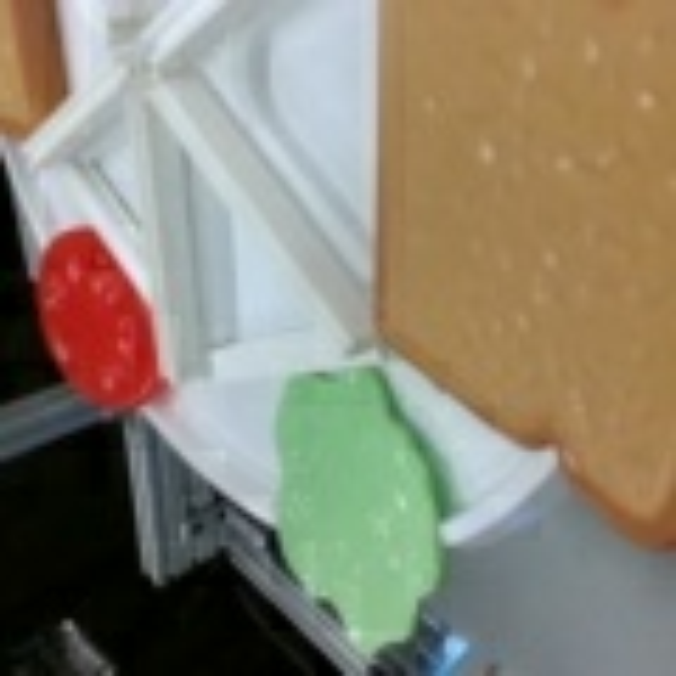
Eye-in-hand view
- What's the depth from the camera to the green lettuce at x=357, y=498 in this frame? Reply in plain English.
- The depth is 0.214m.
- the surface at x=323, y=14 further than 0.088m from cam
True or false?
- True
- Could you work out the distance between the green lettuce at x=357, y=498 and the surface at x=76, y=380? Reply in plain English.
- approx 0.142m
